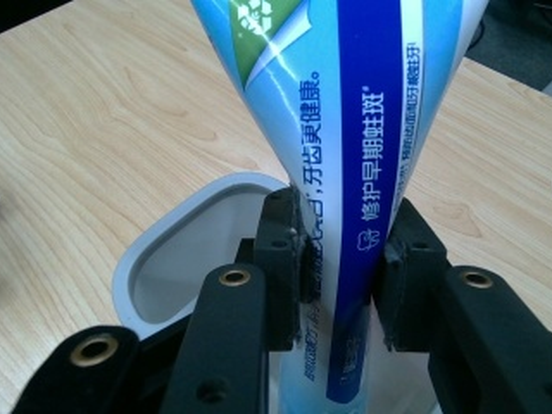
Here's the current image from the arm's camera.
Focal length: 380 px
the grey holder at <152, 250> range from camera: 14.5 cm
the point at <487, 180> depth (from camera): 27.8 cm
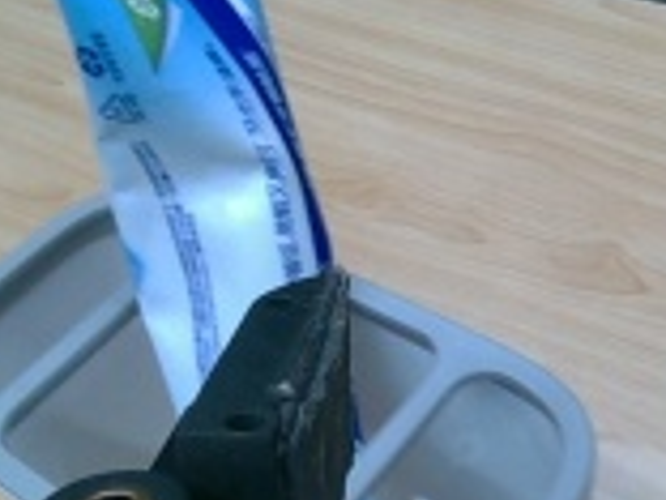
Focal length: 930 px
the point at <616, 386> range from camera: 30.0 cm
the tube at <185, 173> depth (from camera): 19.0 cm
